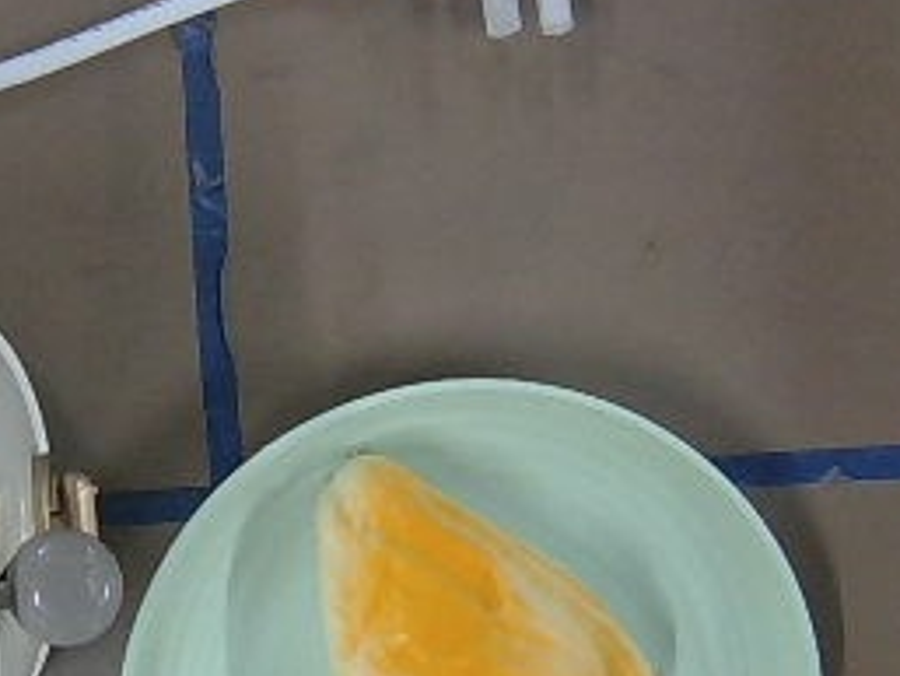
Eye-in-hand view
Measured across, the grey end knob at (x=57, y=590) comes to 2.4 cm.
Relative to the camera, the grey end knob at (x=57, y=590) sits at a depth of 33.5 cm.
